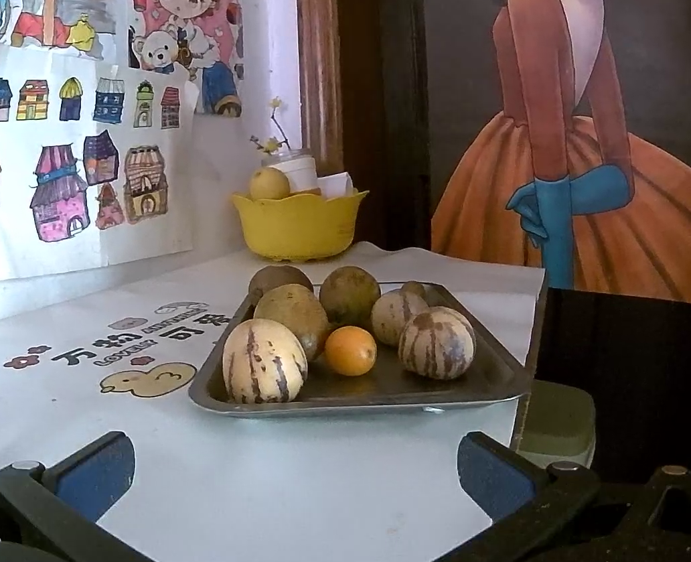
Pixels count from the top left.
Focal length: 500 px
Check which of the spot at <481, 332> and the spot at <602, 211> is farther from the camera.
spot at <602, 211>
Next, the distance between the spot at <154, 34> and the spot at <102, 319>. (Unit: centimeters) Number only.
41.7
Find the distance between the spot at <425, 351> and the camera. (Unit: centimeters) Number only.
31.0
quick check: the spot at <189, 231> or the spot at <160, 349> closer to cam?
spot at <160, 349>
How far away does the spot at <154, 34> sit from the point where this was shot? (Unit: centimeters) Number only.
60.9
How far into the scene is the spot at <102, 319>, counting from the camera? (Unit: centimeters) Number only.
46.6
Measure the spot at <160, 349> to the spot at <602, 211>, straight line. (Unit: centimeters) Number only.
85.1
